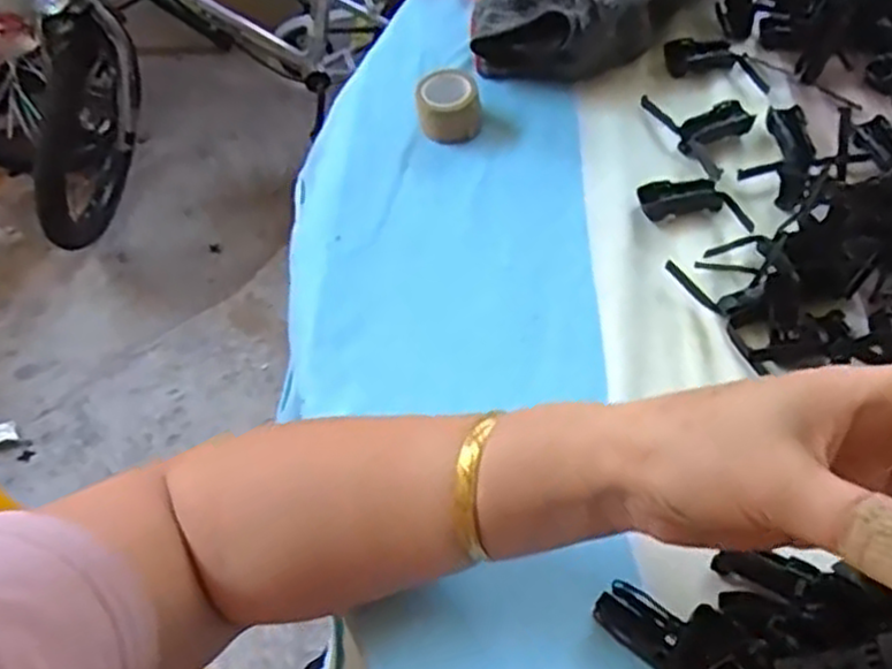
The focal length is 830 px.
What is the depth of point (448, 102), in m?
0.48
